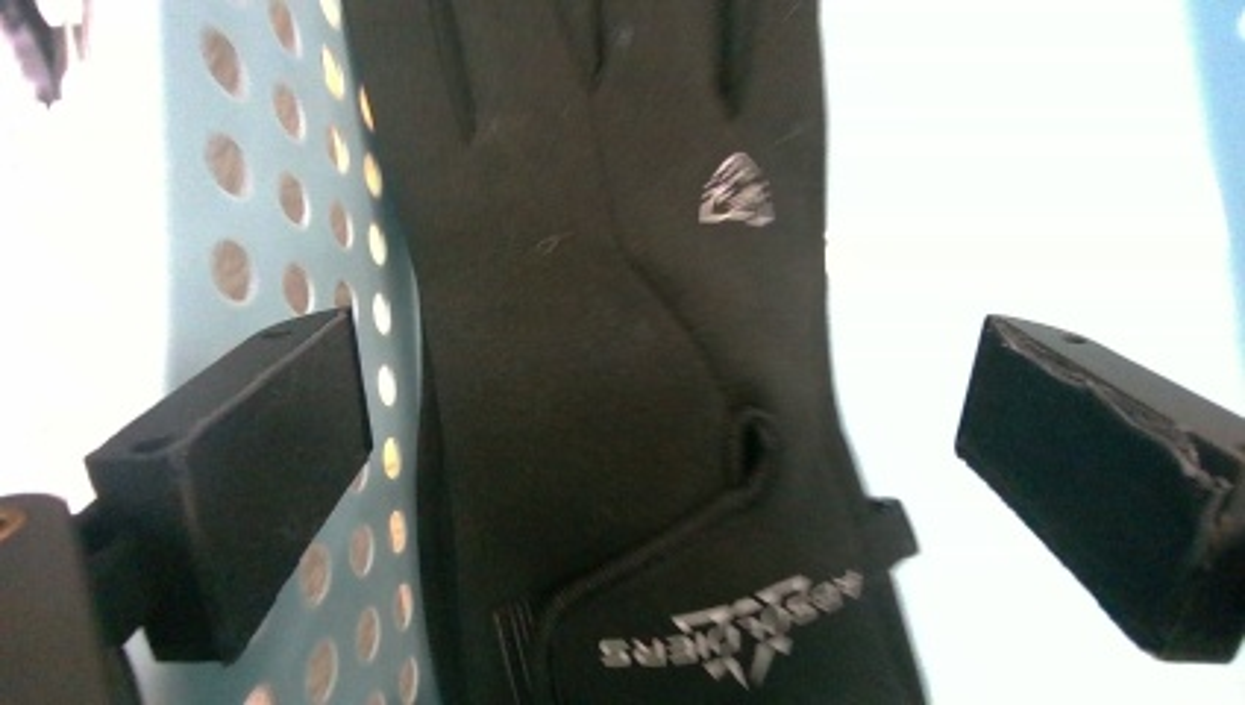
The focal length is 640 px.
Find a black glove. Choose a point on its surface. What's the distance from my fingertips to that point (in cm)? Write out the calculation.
Where the fingertips would meet: at (679, 364), depth ≈ 11.2 cm
Black glove: at (659, 544), depth ≈ 11.3 cm
Forward = object depth - fingertip depth = 11.3 - 11.2 = 0.1 cm
Right of the fingertips ≈ -0.3 cm
Down from the fingertips ≈ 3.2 cm
Total distance = √(forward² + right² + down²) = √(0.1² + (-0.3)² + 3.2²) = 3.2 cm
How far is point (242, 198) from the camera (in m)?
0.092
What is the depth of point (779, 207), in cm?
12.6
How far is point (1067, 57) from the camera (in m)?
0.155
